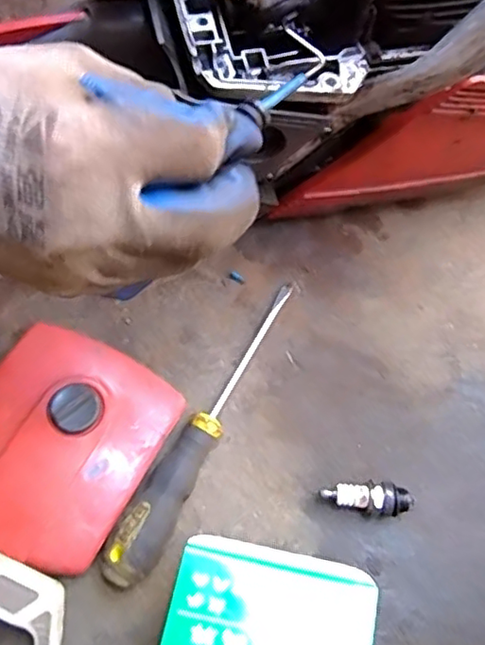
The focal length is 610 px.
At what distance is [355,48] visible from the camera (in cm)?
27.4

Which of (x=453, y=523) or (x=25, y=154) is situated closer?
(x=25, y=154)

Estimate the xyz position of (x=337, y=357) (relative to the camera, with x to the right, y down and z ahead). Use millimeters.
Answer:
(57, 21, 365)

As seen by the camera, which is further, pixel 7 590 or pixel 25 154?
pixel 7 590

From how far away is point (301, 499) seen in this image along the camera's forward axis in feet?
1.12

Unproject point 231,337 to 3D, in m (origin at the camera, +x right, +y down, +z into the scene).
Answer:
(-0.007, 0.009, 0.368)

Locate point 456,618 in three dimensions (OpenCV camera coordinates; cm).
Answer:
(11.2, 15.5, 32.4)

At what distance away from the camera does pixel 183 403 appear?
35.4 cm

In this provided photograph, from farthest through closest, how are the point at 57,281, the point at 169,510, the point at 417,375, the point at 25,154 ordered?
the point at 417,375 → the point at 169,510 → the point at 57,281 → the point at 25,154

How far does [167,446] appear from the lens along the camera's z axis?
0.34 meters

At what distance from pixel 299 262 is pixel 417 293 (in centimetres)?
7.5

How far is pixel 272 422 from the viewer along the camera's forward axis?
354 millimetres

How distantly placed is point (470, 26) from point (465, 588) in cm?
27.6

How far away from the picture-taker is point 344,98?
0.888 ft

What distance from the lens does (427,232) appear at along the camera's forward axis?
387 mm

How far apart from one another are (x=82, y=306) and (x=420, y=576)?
9.62 inches

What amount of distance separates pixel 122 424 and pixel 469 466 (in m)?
0.20

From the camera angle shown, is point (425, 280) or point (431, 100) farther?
point (425, 280)

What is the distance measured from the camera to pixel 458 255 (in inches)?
15.06

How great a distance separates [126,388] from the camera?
0.35 meters

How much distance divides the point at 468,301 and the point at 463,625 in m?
0.18

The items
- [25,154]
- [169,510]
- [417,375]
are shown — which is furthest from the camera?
[417,375]

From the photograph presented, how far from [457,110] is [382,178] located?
6.3cm
